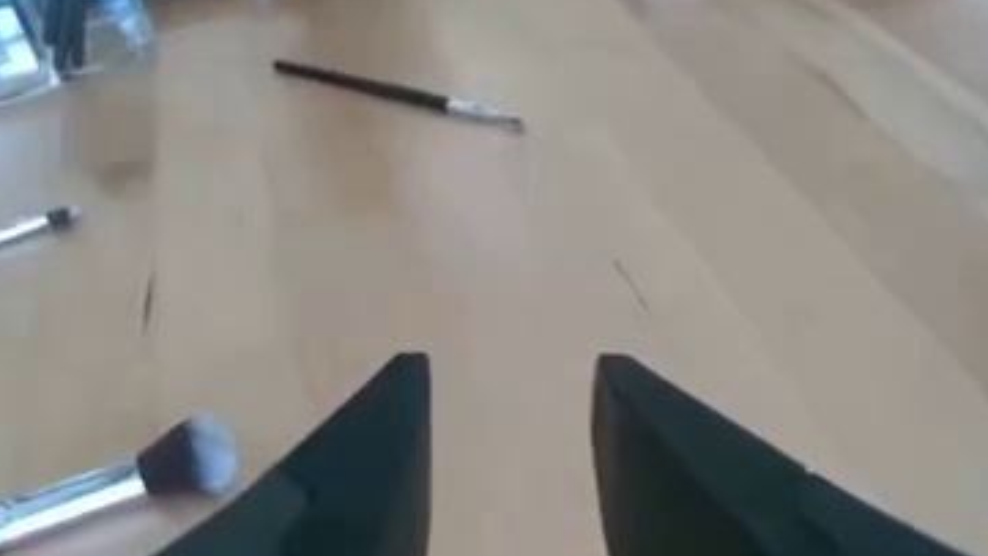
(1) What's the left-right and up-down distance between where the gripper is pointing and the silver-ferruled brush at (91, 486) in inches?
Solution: 4.2 in to the left; 3.8 in down
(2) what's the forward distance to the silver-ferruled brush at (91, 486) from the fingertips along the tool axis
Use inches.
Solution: 4.7 in
